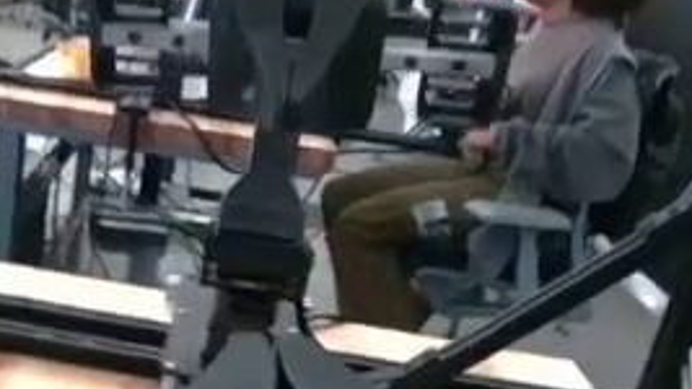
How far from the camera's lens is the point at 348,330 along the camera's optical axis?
0.888 metres

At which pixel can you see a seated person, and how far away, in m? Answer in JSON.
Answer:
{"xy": [550, 58], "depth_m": 2.116}

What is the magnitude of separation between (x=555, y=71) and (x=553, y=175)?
247mm

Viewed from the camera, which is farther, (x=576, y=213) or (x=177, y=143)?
(x=576, y=213)

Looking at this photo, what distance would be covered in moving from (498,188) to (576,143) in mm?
234

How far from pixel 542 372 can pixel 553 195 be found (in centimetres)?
127.1

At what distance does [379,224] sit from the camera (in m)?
2.183

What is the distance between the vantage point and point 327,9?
366 millimetres

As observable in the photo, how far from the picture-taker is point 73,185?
2.730 meters

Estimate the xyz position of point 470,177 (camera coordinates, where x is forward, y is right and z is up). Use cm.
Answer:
(220.2, 30.1, 4.0)

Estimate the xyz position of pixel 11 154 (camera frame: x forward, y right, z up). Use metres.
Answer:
(1.783, -0.744, 0.091)

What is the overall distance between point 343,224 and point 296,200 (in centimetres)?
153.6

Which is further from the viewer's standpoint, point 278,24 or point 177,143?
point 177,143

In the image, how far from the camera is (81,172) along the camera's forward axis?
8.998 feet

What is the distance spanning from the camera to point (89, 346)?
0.703 metres

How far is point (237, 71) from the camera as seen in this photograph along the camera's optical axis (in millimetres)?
371

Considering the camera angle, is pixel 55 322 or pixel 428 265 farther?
pixel 428 265

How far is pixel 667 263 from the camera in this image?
2.432 feet
